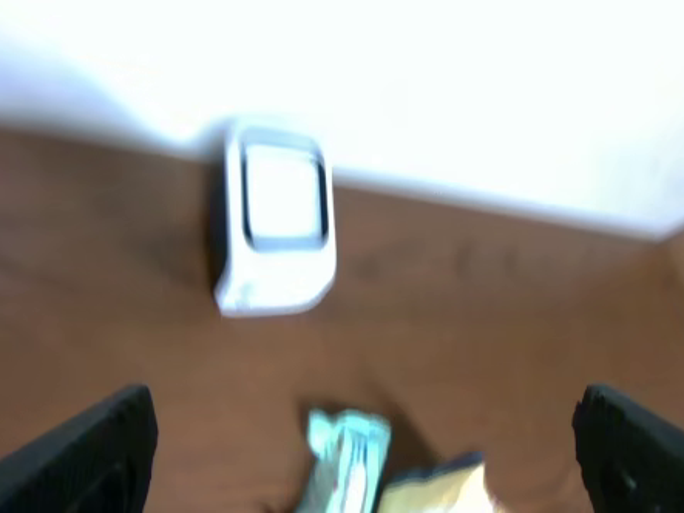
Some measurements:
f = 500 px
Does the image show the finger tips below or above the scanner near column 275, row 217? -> below
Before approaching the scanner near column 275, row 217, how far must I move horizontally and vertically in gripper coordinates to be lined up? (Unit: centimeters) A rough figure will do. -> 6 cm to the left, 7 cm down
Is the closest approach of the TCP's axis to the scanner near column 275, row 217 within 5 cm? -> no
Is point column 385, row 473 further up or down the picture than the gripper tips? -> down
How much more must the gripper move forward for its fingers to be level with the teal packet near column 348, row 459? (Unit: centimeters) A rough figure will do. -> 17 cm
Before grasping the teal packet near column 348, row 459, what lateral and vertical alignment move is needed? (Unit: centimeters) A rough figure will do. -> 1 cm to the left, 21 cm down
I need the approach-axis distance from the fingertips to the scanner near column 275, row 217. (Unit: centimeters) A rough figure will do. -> 25 cm
